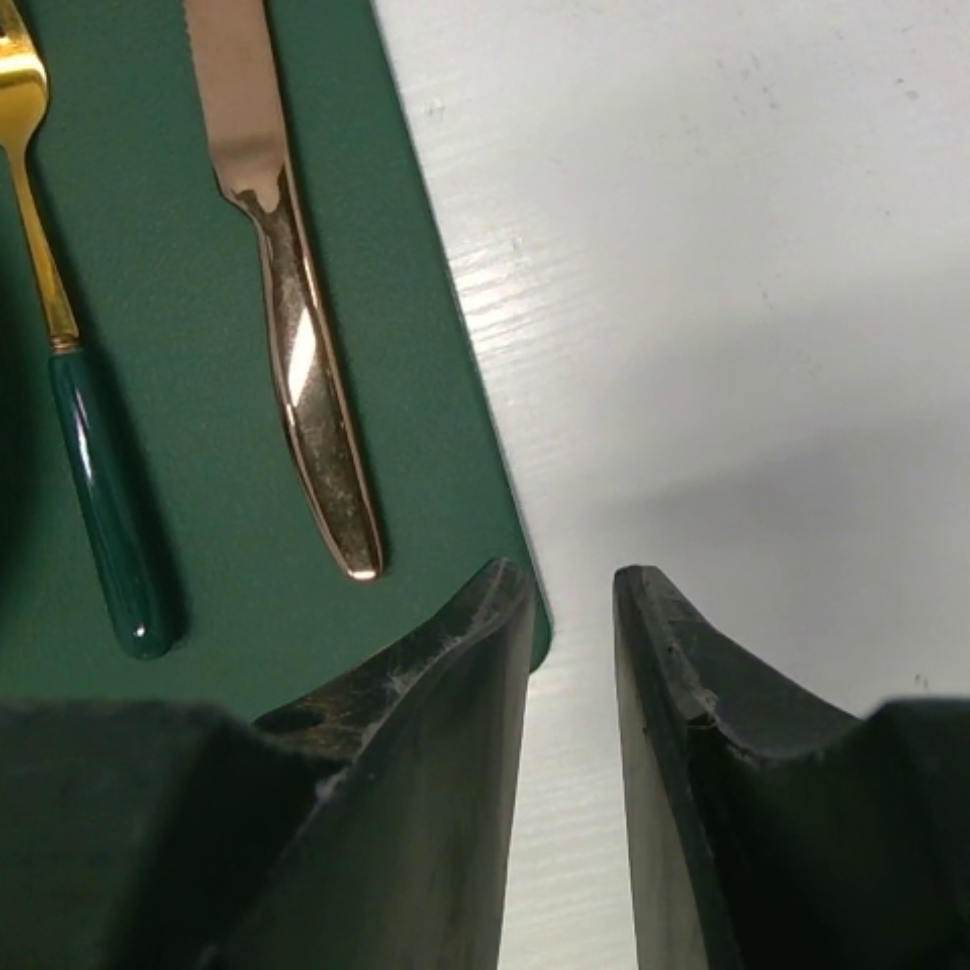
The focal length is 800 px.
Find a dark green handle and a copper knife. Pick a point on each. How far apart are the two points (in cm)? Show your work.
Dark green handle: at (128, 564), depth ≈ 20.1 cm
Copper knife: at (235, 71), depth ≈ 18.7 cm
Offset across the image ≈ 12.3 cm
Depth offset = 20.1 - 18.7 = 1.4 cm
Straight-line distance = sqrt(offset across the image^2 + depth offset^2) = sqrt(12.3^2 + 1.4^2) = 12.4 cm
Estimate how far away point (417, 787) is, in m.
0.056
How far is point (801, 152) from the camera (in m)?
0.195
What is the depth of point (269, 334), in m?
0.197
